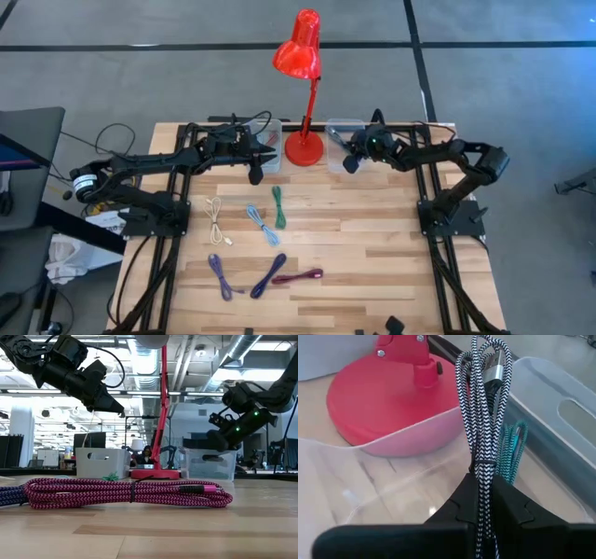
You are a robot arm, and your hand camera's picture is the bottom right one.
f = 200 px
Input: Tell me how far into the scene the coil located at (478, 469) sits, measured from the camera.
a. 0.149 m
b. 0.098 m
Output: b
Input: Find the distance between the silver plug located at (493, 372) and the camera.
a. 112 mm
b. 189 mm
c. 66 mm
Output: a
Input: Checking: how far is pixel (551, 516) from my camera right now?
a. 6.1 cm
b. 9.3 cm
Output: a
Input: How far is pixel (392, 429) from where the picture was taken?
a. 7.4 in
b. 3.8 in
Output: a
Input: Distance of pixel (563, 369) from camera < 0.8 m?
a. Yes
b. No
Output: b
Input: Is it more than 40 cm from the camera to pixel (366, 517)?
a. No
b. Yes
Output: a
